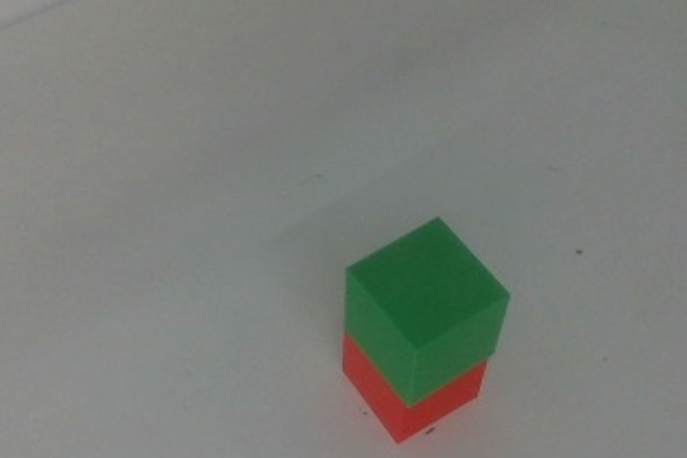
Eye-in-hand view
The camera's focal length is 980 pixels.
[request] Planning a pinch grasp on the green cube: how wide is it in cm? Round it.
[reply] I'd say 7 cm.
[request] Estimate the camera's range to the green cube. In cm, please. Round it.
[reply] I'd estimate 40 cm.
